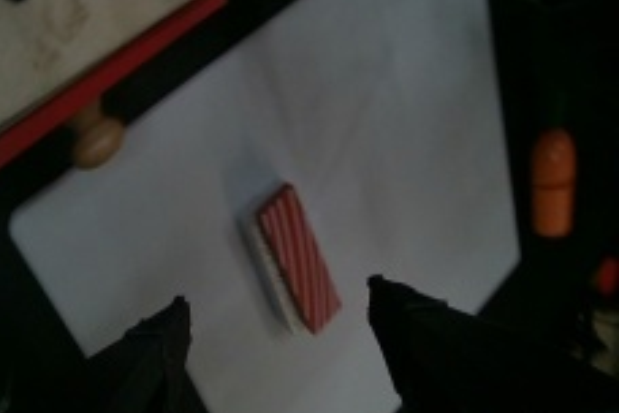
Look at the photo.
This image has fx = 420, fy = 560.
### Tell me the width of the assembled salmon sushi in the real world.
3.6 cm

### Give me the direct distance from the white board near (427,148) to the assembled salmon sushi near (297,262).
15.1 cm

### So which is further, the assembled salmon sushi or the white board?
the white board

